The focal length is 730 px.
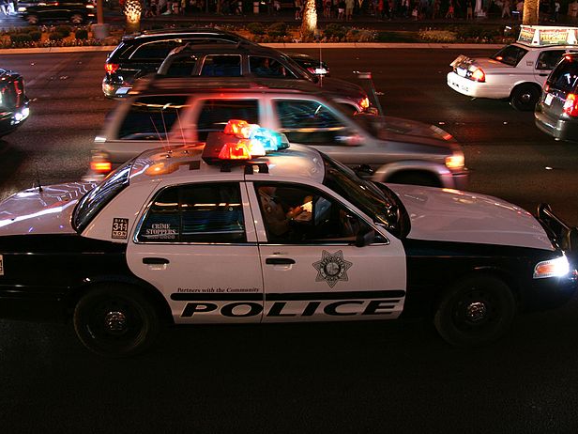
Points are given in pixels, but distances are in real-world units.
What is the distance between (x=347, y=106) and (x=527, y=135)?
4.18m

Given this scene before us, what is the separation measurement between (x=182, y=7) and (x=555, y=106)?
101 ft

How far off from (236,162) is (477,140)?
8634mm

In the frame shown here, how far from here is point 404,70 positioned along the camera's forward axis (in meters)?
21.7

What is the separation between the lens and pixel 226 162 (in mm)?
5813

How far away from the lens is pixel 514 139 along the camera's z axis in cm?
1367

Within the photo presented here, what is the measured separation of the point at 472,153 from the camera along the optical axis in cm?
1250

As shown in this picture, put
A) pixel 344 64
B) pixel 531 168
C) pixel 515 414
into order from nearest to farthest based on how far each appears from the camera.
pixel 515 414 → pixel 531 168 → pixel 344 64

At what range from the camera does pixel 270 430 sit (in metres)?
4.95

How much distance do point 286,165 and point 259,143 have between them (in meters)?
0.35

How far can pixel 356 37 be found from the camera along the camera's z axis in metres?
28.9

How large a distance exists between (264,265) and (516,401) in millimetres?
2090

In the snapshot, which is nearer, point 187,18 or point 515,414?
point 515,414

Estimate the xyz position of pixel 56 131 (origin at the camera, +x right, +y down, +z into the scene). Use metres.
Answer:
(-4.46, -1.63, 13.84)

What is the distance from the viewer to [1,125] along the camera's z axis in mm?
11698

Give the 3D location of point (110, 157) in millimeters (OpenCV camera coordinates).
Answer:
(-2018, -673, 8159)

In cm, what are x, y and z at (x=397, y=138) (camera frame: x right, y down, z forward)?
(130, -94, 880)

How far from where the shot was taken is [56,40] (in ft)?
90.9

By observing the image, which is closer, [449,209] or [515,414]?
[515,414]

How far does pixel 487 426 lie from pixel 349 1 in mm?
35365

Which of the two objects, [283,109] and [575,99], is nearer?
[283,109]

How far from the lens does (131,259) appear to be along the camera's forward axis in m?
5.50

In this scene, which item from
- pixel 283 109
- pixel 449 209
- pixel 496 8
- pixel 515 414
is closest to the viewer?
pixel 515 414
